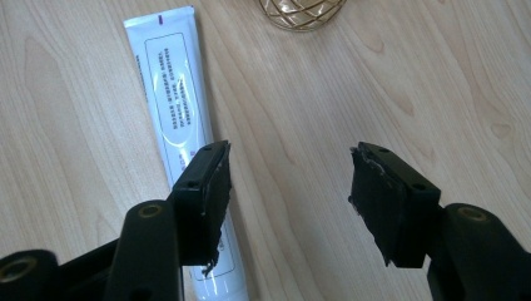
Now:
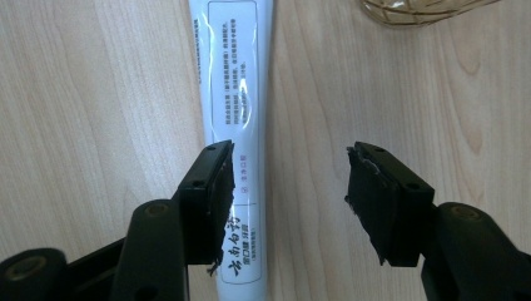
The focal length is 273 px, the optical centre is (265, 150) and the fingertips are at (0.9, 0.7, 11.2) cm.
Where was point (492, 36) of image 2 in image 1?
[385, 21]
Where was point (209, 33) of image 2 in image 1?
[149, 62]
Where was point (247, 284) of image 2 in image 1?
[221, 278]
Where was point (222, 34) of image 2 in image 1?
[159, 60]
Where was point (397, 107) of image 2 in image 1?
[326, 91]
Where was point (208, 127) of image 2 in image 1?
[159, 133]
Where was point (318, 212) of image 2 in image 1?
[284, 202]
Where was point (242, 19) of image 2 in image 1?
[173, 46]
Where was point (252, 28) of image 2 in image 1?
[182, 51]
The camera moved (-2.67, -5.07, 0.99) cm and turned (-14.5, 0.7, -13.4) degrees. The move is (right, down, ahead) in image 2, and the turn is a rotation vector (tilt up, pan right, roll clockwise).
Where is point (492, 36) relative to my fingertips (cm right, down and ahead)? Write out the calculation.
Same point in image 1: (385, 21)
Lens distortion: small
Without the rotation = (385, 21) rotated by (14.5, -0.7, 13.4) degrees = (439, -36)
Disparity in y = -36 - 36 = -72 px
Pixels from centre = -36 - 150 = -186 px
Depth = (focal length * move down - pixels from centre * move ahead) / disparity = (273 * (-5.07) - (-186) * 0.99) / (-72) = (-1384.11 - (-184.14)) / (-72) = -1199.97 / (-72) = 16.7 cm
Right of the camera ~ 14.1 cm
Down from the camera ~ -7.0 cm
From the fingertips = (right, down, depth) - fingertips = (14.1, -7.0, 16.7) - (0.9, 0.7, 11.2) = (13.2, -7.7, 5.5) cm
Between the fingers? no
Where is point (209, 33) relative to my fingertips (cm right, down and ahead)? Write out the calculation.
Same point in image 1: (149, 62)
Lens distortion: small
Without the rotation = (149, 62) rotated by (14.5, -0.7, 13.4) degrees = (164, -54)
Disparity in y = -54 - 33 = -87 px
Pixels from centre = -54 - 150 = -204 px
Depth = (focal length * move down - pixels from centre * move ahead) / disparity = (273 * (-5.07) - (-204) * 0.99) / (-87) = (-1384.11 - (-201.96)) / (-87) = -1182.15 / (-87) = 13.6 cm
Right of the camera = (x - centre x) * depth / focal length = (209 - 265) * 13.6 / 273 = -2.8 cm
Down from the camera = (y - centre y) * depth / focal length = (33 - 150) * 13.6 / 273 = -5.8 cm
From the fingertips = (right, down, depth) - fingertips = (-2.8, -5.8, 13.6) - (0.9, 0.7, 11.2) = (-3.7, -6.5, 2.4) cm
Between the fingers? no
